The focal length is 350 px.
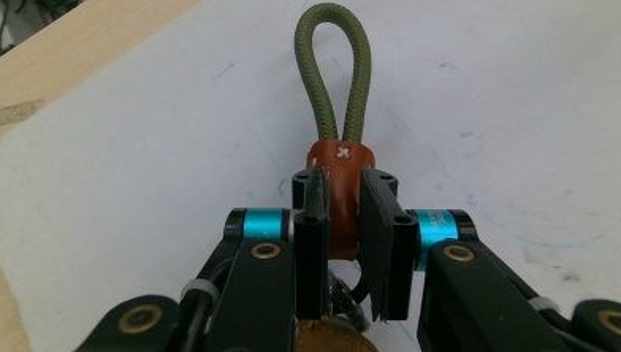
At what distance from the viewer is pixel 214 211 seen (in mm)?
152

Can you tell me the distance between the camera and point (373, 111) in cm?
15.7

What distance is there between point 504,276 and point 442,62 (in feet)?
0.407

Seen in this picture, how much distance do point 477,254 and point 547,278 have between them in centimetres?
8.4

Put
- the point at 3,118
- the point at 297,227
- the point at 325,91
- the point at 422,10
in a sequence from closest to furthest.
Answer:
1. the point at 297,227
2. the point at 325,91
3. the point at 422,10
4. the point at 3,118

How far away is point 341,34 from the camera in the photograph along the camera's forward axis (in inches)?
6.77

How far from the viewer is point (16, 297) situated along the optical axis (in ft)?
0.499

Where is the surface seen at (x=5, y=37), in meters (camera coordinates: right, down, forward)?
(-0.791, -0.359, 0.888)

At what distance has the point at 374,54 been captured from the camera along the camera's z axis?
16.6cm

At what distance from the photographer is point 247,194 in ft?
0.501

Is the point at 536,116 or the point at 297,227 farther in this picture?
the point at 536,116

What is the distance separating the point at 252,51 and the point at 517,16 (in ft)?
0.420

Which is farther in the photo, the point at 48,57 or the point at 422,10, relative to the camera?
the point at 48,57

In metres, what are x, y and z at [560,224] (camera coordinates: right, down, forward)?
(0.097, 0.019, 0.133)

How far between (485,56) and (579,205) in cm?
7.5

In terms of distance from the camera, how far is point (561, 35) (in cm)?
15.6

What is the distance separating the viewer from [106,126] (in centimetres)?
17.3

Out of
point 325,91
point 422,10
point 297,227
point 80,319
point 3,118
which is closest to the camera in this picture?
point 297,227

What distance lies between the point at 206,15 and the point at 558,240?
0.644 feet

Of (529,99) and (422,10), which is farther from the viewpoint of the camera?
(422,10)

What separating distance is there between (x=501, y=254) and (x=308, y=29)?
11.4 cm

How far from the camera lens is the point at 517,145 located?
0.472ft

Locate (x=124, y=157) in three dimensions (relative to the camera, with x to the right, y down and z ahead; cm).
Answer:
(-9.1, -0.9, 16.7)
